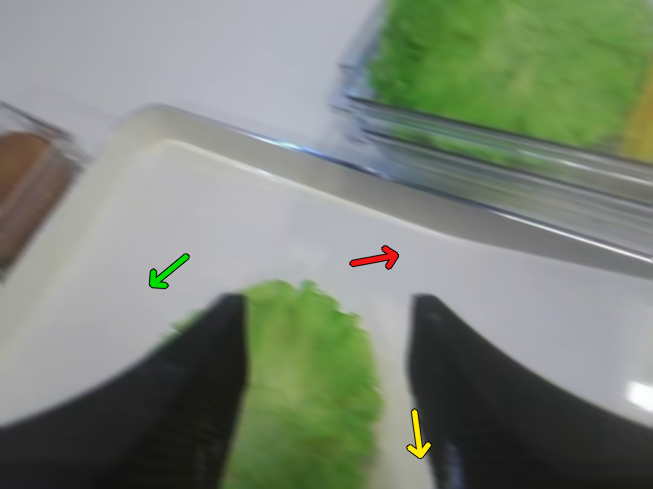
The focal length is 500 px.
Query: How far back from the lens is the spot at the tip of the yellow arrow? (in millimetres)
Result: Depth: 199 mm.
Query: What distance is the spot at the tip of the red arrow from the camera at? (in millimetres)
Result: Approximately 240 mm.
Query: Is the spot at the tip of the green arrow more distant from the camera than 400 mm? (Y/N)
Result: N
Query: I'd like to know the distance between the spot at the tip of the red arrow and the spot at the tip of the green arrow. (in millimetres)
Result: Roughly 141 mm in a straight line.
